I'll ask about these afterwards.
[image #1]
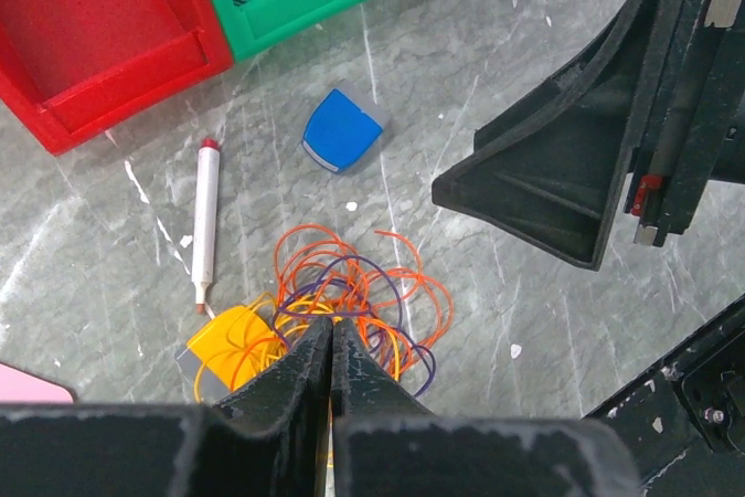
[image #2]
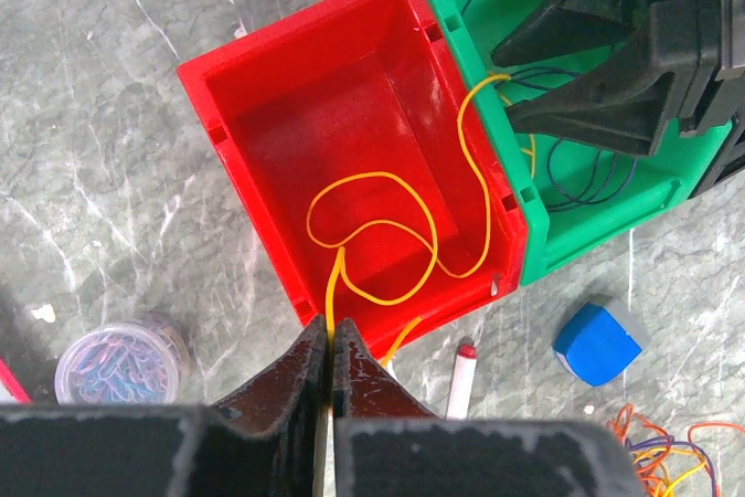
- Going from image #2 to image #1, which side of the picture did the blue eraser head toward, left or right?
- Left
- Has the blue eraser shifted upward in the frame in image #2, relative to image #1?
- No
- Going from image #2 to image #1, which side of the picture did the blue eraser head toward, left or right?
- Left
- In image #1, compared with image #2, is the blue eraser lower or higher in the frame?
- Higher
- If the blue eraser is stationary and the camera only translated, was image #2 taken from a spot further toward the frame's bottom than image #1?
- No
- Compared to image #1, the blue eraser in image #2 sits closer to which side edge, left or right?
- Right
